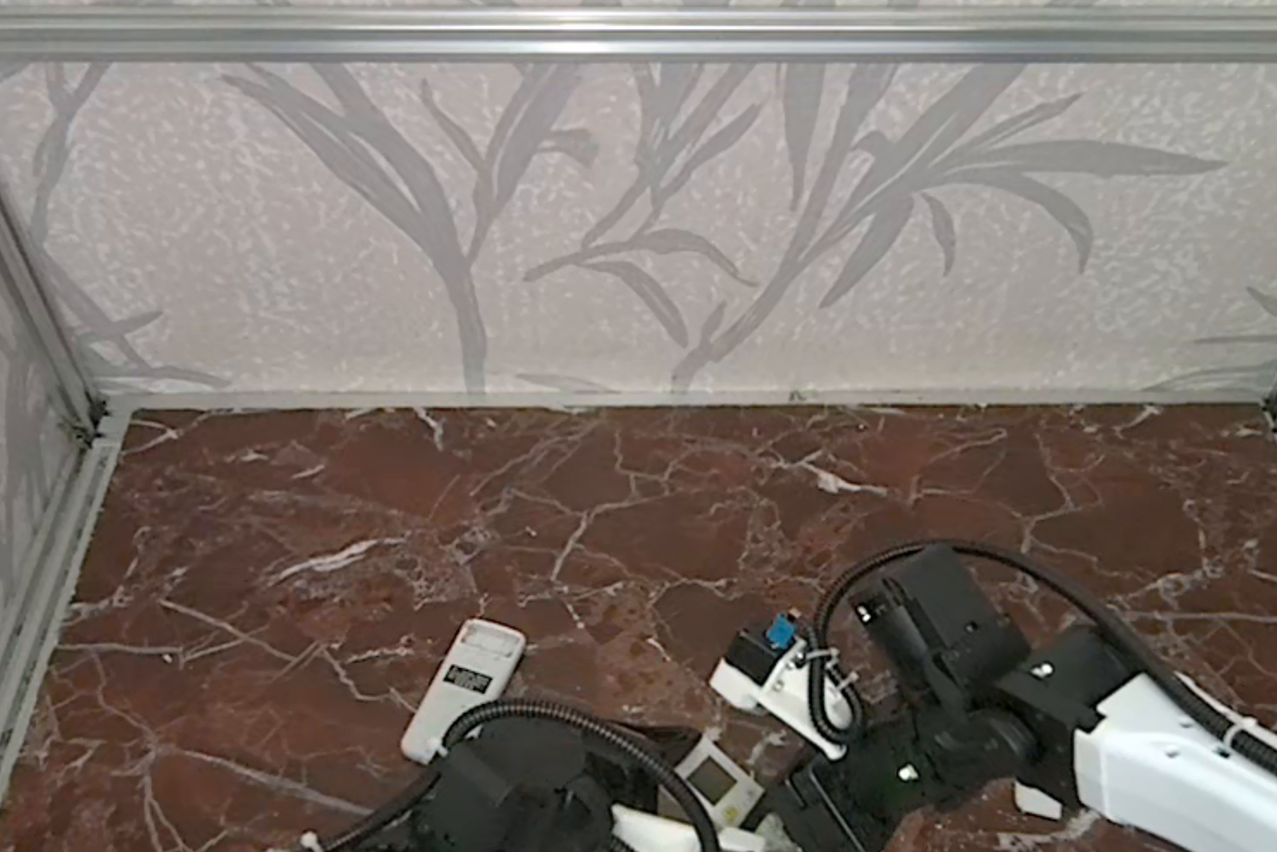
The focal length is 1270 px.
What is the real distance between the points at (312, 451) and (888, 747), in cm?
69.9
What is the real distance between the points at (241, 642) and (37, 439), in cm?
33.7
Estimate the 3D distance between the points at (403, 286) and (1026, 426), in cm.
61.6
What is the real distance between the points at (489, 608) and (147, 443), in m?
0.401
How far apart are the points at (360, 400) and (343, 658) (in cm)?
32.4
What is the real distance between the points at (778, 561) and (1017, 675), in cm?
50.9
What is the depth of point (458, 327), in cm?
123.2
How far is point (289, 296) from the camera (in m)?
1.196
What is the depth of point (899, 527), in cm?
116.3
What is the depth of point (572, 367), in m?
1.268
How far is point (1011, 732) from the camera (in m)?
0.615
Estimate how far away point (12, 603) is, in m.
1.160
